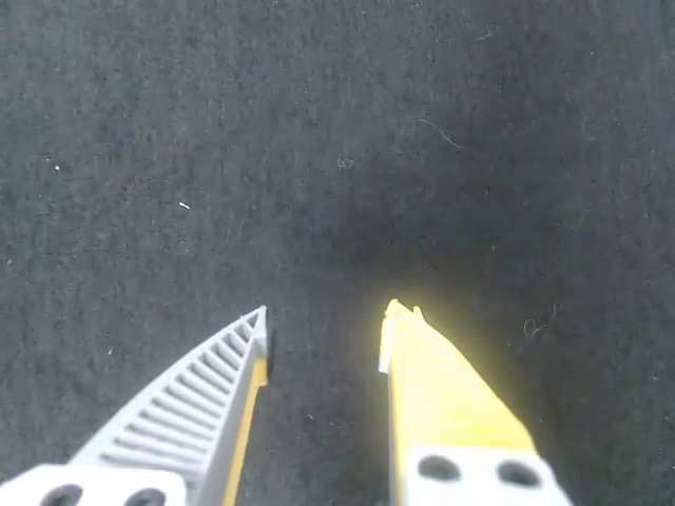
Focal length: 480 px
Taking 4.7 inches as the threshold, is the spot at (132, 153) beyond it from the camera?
yes
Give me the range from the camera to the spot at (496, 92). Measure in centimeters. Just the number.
18.9
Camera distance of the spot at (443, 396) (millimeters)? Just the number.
96
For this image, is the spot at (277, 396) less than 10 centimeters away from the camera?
no
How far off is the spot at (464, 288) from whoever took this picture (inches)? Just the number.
7.4
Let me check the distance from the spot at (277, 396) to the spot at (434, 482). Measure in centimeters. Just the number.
11.5
